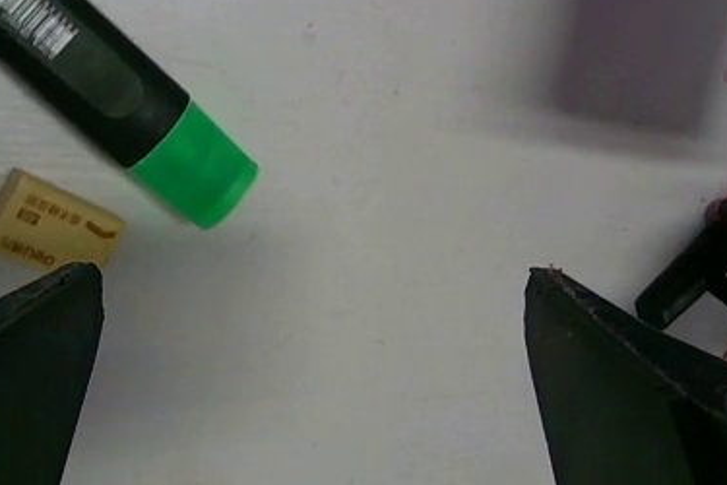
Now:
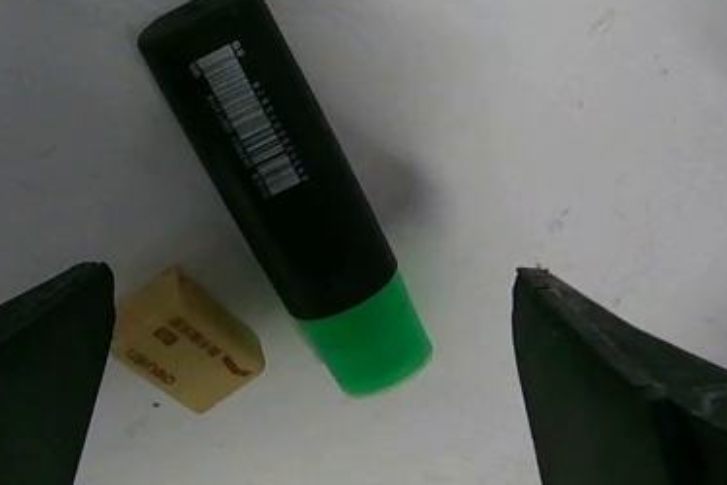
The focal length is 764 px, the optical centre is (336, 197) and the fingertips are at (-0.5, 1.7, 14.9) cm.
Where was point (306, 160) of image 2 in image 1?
[71, 16]
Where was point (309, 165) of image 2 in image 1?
[75, 20]
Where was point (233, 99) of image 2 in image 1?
out of view
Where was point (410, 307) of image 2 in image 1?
[217, 131]
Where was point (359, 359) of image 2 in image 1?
[195, 188]
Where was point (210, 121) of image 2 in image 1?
out of view
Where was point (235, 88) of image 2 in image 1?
out of view
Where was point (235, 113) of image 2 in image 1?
out of view
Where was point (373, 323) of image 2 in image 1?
[190, 150]
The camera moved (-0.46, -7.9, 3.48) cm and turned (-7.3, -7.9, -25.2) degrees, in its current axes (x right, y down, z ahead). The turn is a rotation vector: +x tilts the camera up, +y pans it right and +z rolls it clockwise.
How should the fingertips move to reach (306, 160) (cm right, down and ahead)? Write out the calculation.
Match in image 1: (71, 16)
Lens distortion: small
Corrected for the turn = (71, 16) rotated by (7.3, 7.9, 25.2) degrees = (295, -157)
Parallax in y = -157 - 160 = -317 px
Pixels from centre = -157 - 197 = -354 px
Depth = (focal length × move down - pixels from centre × move ahead) / parallax = (764 × (-7.9) - (-354) × 3.48) / (-317) = (-6035.6 - (-1231.92)) / (-317) = -4803.68 / (-317) = 15.2 cm
Right of the camera = (x - centre x) × depth / focal length = (306 - 336) × 15.2 / 764 = -0.6 cm
Down from the camera = (y - centre y) × depth / focal length = (160 - 197) × 15.2 / 764 = -0.7 cm
Offset = (right, down, depth) - fingertips = (-0.6, -0.7, 15.2) - (-0.5, 1.7, 14.9) = (-0.1, -2.4, 0.3) cm
Between the fingers? no
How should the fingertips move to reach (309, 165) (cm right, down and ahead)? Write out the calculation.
Match in image 1: (75, 20)
Lens distortion: small
Corrected for the turn = (75, 20) rotated by (7.3, 7.9, 25.2) degrees = (297, -151)
Parallax in y = -151 - 165 = -316 px
Pixels from centre = -151 - 197 = -348 px
Depth = (focal length × move down - pixels from centre × move ahead) / parallax = (764 × (-7.9) - (-348) × 3.48) / (-316) = (-6035.6 - (-1211.04)) / (-316) = -4824.56 / (-316) = 15.3 cm
Right of the camera = (x - centre x) × depth / focal length = (309 - 336) × 15.3 / 764 = -0.5 cm
Down from the camera = (y - centre y) × depth / focal length = (165 - 197) × 15.3 / 764 = -0.6 cm
Offset = (right, down, depth) - fingertips = (-0.5, -0.6, 15.3) - (-0.5, 1.7, 14.9) = (0.0, -2.3, 0.4) cm
Between the fingers? no
